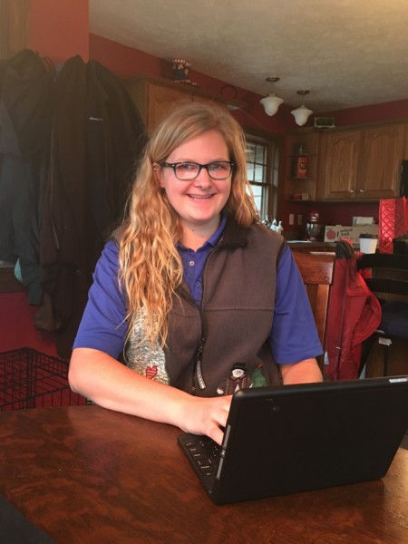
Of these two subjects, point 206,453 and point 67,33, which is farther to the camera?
point 67,33

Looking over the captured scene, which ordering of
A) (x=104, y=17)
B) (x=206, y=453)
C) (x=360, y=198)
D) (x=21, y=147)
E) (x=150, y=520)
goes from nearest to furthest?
(x=150, y=520) < (x=206, y=453) < (x=21, y=147) < (x=104, y=17) < (x=360, y=198)

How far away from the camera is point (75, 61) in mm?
1948

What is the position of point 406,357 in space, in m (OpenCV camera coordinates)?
(1.06, 0.45, 2.49)

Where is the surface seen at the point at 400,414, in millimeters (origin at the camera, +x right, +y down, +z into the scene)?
(256, 186, 620)

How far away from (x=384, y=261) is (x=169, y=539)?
187cm

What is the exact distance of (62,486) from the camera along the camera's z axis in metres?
0.62

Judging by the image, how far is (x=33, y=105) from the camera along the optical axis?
1856 mm

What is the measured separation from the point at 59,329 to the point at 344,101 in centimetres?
512

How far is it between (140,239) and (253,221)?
313mm

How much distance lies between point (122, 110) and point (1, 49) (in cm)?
57

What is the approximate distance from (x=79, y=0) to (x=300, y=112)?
375 cm

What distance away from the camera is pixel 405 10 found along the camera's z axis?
3.38 m

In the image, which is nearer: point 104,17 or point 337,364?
point 337,364

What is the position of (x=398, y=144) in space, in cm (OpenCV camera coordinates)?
(230, -151, 562)

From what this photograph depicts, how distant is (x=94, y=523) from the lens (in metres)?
0.54

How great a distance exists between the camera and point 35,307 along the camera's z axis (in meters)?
2.12

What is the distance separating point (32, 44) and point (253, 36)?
240 cm

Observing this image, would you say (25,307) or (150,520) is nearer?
(150,520)

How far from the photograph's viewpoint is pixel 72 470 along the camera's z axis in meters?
0.66

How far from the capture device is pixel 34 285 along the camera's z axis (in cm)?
196

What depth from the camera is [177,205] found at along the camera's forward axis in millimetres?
1221

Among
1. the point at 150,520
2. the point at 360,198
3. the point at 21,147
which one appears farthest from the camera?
the point at 360,198
